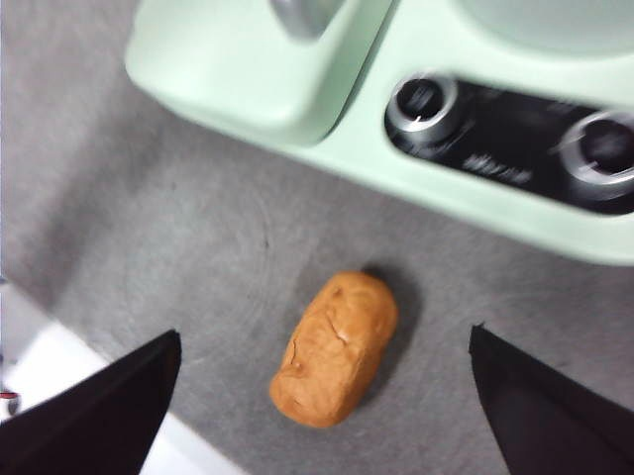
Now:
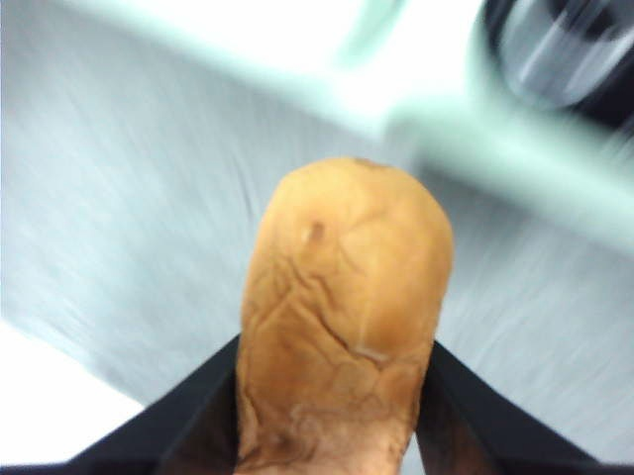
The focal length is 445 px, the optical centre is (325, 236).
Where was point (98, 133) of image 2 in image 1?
[181, 199]
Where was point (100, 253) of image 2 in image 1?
[163, 281]
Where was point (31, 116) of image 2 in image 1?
[143, 190]
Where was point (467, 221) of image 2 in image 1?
[413, 250]
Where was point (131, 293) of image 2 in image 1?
[177, 311]
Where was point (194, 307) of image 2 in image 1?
[219, 321]
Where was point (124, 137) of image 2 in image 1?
[197, 201]
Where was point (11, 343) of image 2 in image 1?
[83, 355]
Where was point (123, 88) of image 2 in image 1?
[202, 171]
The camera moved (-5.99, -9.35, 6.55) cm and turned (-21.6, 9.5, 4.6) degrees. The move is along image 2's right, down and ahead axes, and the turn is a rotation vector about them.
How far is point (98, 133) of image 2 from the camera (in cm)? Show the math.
In image 1: (181, 199)
Lens distortion: small
Without the rotation = (181, 199) rotated by (21.6, -9.5, -4.6) degrees = (61, 23)
Disparity in y = 23 - 133 = -110 px
Pixels from centre = 23 - 236 = -213 px
Depth = (focal length × move down - pixels from centre × move ahead) / disparity = (445 × (-9.35) - (-213) × 6.55) / (-110) = (-4160.75 - (-1395.15)) / (-110) = -2765.6 / (-110) = 25.1 cm
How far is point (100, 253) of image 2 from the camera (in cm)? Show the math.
In image 1: (163, 281)
Lens distortion: small
Without the rotation = (163, 281) rotated by (21.6, -9.5, -4.6) degrees = (64, 124)
Disparity in y = 124 - 253 = -129 px
Pixels from centre = 124 - 236 = -112 px
Depth = (focal length × move down - pixels from centre × move ahead) / disparity = (445 × (-9.35) - (-112) × 6.55) / (-129) = (-4160.75 - (-733.6)) / (-129) = -3427.15 / (-129) = 26.6 cm
